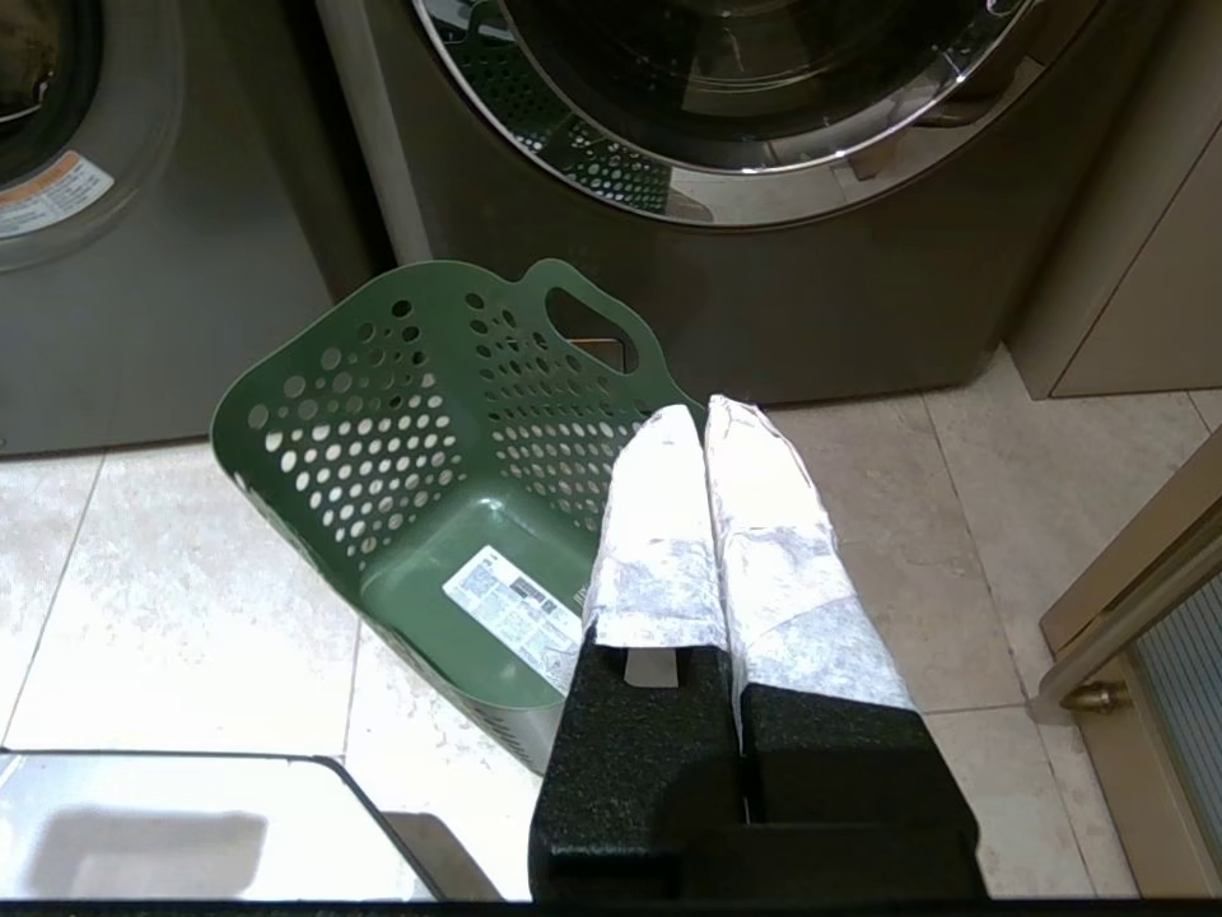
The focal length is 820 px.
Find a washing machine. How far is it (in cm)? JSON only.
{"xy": [797, 163], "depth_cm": 67.9}
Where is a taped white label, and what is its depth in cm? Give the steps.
Pixel: (519, 613)
Edge pixels: (502, 641), (545, 591)
Apparent span = √((545 - 502)² + (641 - 591)²) = 66 px
Physical span ≈ 6.6 cm
Distance = focal length · physical span / apparent span = 820 · 6.6 / 66 = 82.0 cm
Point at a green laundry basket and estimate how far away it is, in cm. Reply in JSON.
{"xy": [423, 434], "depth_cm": 81.2}
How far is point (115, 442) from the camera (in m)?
0.93
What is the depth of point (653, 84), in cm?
63.5
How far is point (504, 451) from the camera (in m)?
0.86
